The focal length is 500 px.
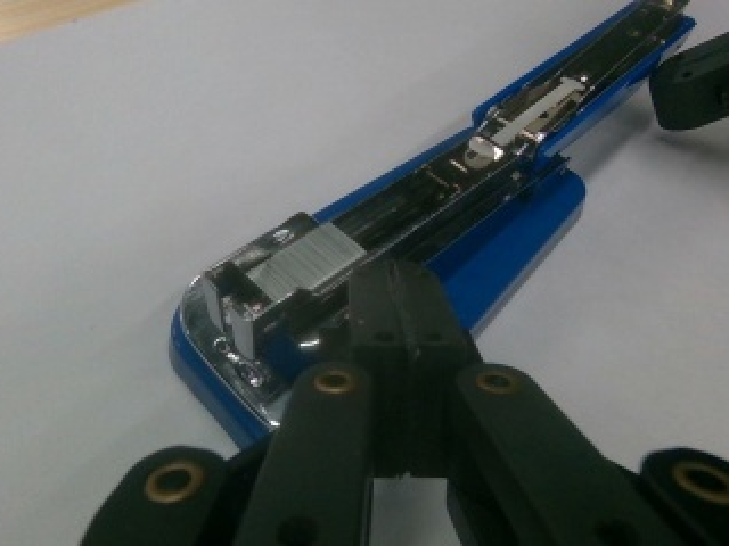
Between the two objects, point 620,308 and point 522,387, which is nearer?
point 522,387

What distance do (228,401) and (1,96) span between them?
163mm

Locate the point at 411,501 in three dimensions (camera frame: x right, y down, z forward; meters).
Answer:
(0.010, 0.050, 0.107)

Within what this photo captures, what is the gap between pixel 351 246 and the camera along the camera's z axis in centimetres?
9.4

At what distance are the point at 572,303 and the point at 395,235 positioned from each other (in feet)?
0.214

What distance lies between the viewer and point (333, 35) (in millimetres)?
233

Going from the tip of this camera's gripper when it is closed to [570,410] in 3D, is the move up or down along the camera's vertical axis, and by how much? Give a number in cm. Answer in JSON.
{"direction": "down", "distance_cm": 2.7}

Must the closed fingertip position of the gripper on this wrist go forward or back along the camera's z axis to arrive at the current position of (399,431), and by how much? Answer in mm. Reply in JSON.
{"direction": "back", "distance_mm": 38}

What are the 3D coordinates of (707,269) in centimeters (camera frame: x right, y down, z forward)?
(10.8, -0.1, 16.1)

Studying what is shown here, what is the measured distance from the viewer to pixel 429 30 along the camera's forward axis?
0.243 metres

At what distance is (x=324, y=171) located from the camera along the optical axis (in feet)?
0.563

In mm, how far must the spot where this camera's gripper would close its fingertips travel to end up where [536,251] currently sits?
58

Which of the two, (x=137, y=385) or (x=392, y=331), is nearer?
(x=392, y=331)

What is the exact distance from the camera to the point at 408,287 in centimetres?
8.8

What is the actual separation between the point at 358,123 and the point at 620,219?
9.9 centimetres

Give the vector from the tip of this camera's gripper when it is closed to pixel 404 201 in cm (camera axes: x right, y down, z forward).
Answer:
(0.6, -2.5, 0.7)

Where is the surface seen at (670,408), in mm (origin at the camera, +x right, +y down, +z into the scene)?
(77, 34, 128)

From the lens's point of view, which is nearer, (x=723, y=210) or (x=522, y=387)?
(x=522, y=387)

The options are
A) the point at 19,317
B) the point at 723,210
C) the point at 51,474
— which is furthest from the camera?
the point at 723,210

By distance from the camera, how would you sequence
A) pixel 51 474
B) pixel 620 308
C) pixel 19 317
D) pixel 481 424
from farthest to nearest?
pixel 620 308 → pixel 19 317 → pixel 51 474 → pixel 481 424

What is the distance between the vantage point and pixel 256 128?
7.20 inches

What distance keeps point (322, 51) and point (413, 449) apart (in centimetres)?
19.5

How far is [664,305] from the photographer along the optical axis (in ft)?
0.490

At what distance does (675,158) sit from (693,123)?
15 mm

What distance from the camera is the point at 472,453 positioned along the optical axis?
65mm

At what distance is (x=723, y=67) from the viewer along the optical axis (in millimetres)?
173

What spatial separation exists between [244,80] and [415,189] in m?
0.116
